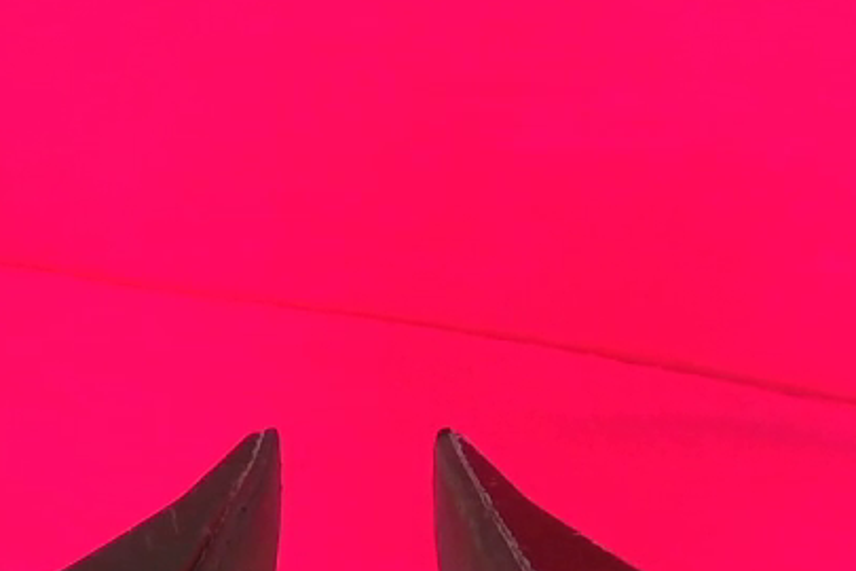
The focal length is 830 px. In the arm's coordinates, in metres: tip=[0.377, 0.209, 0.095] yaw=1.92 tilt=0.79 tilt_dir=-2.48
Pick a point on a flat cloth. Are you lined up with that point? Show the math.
Flat cloth: pixel (366, 111)
Spot straight below the gripper: (443, 383)
Gap right in the picture: about -0.020 m
Gap up in the picture: about 0.072 m
Picture right, in the arm's axes = (cos(yaw), sin(yaw)) = (cos(1.92), sin(1.92)) = (-0.342, 0.940)
Picture up, in the arm's axes = (-sin(yaw), cos(yaw)) = (-0.940, -0.342)
Move = gap right * picture right + gap up * picture up = -0.020 * (-0.342, 0.940) + 0.072 * (-0.940, -0.342) = (-0.061, -0.043) m
New position = tip + move = (0.377, 0.209) + (-0.061, -0.043) = (0.316, 0.166) m
Distance to move = sqrt((-0.061)^2 + (-0.043)^2) = 0.075 m
Lined up (within 0.02 m)? 0.075 >= 0.02, so no
